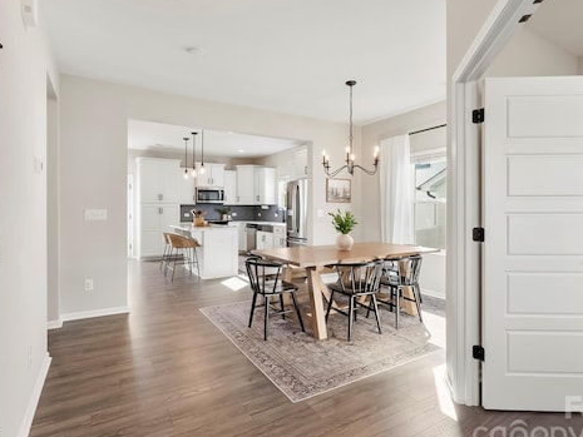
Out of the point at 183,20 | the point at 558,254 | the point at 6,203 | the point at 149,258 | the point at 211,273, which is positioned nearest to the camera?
the point at 6,203

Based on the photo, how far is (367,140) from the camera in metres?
5.97

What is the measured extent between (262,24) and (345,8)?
677 millimetres

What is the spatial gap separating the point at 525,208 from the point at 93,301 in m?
4.26

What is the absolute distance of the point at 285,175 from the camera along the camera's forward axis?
29.1 feet

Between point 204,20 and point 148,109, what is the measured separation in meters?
1.93

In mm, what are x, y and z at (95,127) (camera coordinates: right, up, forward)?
(-2249, 1059, 3895)

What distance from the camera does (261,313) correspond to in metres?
4.01

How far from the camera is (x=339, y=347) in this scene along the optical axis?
10.2 ft

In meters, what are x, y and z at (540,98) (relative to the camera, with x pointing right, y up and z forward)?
(1.53, 0.74, 2.05)

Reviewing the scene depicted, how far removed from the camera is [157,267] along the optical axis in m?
7.07

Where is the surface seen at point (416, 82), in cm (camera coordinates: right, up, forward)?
(150, 164, 400)

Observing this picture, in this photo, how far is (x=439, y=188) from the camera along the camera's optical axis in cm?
503

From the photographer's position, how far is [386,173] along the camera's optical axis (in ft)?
18.0

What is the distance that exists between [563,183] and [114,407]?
3.11 meters

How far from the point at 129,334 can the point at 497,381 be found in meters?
3.11

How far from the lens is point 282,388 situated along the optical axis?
2.43 metres

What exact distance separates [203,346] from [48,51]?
290 cm

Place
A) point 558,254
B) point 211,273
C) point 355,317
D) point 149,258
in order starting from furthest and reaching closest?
point 149,258 > point 211,273 > point 355,317 > point 558,254

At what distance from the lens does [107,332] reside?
347 centimetres

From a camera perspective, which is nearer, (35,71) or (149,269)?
(35,71)

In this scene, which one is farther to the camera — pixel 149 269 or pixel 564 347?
pixel 149 269

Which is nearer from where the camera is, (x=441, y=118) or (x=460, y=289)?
(x=460, y=289)
